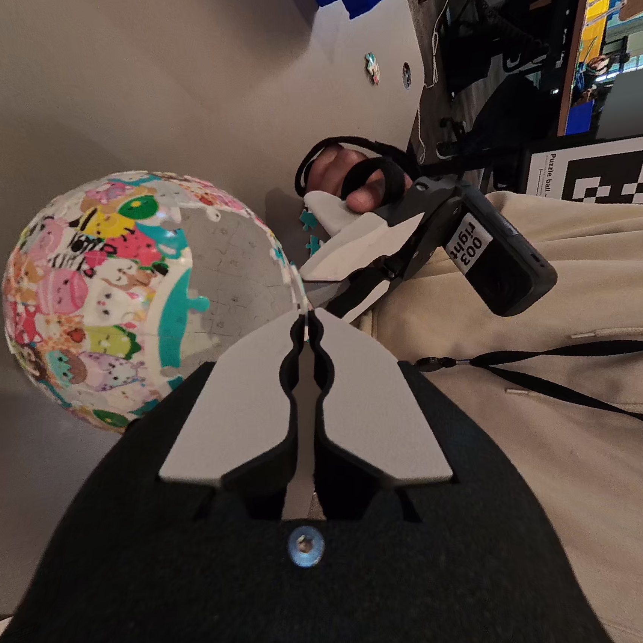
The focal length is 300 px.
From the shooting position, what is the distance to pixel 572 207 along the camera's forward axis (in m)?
0.448

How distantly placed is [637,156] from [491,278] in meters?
0.675

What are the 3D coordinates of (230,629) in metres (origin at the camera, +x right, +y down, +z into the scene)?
(-0.012, 0.042, 0.038)

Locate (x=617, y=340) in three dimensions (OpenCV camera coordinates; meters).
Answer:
(0.331, 0.024, 0.352)

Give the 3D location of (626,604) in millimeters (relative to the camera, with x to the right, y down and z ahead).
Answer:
(276, 258, 272)

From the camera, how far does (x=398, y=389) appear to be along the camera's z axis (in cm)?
8.5

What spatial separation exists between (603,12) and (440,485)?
9.041ft

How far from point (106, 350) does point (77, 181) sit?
14.1 cm

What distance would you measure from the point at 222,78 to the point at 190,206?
0.203 meters

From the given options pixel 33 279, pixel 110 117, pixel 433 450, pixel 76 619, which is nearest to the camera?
pixel 76 619

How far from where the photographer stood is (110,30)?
18.3 cm

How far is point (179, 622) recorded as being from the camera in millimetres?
38

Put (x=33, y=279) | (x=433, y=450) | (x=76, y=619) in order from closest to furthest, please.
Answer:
1. (x=76, y=619)
2. (x=433, y=450)
3. (x=33, y=279)

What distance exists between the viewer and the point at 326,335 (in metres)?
0.108

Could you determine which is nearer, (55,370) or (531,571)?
(531,571)

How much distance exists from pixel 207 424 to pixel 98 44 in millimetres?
236

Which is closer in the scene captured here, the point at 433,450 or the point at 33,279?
the point at 433,450

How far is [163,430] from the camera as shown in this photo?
7.0 centimetres

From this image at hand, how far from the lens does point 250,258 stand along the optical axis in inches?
4.83

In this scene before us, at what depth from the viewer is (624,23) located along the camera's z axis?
12.048ft

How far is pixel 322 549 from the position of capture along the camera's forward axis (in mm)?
47

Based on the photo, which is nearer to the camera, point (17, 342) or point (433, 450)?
point (433, 450)

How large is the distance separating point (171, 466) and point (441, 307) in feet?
1.451
